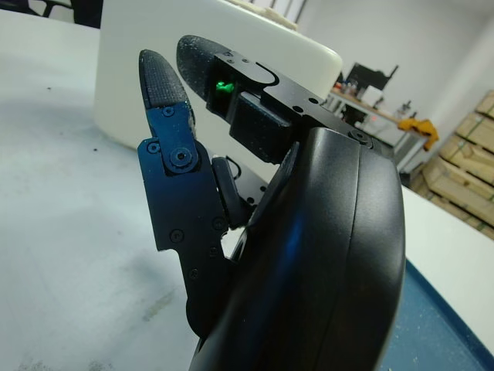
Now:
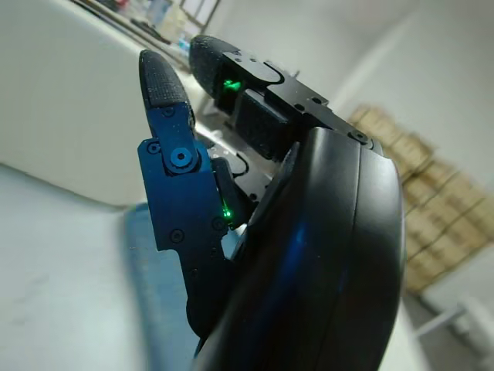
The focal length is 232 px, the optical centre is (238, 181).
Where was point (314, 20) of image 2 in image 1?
[408, 13]
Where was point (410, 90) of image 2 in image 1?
out of view
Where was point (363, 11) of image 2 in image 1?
out of view
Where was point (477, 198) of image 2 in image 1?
out of view
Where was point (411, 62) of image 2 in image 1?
out of view
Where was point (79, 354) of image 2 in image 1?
hidden
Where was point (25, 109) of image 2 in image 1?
hidden
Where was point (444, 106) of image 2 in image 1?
out of view
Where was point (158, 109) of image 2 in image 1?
on the gripper
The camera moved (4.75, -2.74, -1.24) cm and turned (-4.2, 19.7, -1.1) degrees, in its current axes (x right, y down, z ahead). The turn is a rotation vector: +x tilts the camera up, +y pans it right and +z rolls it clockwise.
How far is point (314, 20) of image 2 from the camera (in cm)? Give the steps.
In image 1: (408, 13)
Lens distortion: small
Without the rotation = (408, 13) rotated by (4.2, -19.7, 1.1) degrees = (315, 19)
Disparity in x = 315 - 314 = 1 px, too small to triangulate
Depth ~ 310.6 cm
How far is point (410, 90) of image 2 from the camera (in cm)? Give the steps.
In image 1: out of view, so can't triangulate
Depth ~ 273.4 cm
